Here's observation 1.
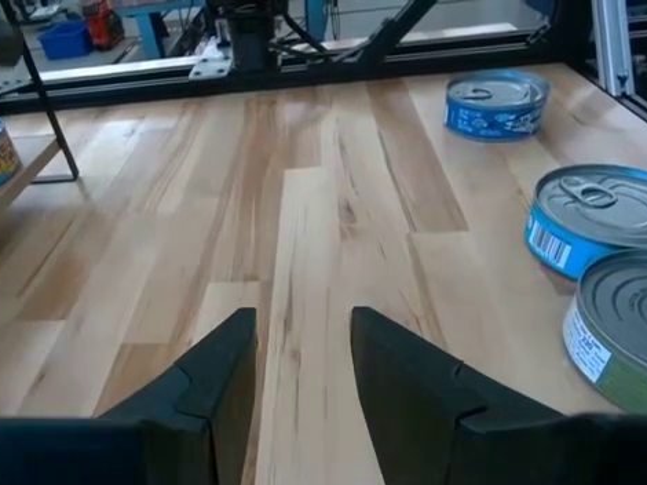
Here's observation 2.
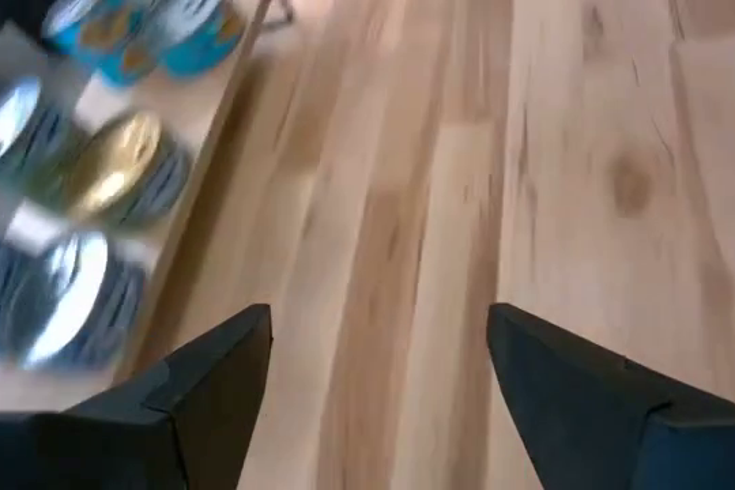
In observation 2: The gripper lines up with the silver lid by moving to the left.
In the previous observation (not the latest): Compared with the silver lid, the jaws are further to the left in the image.
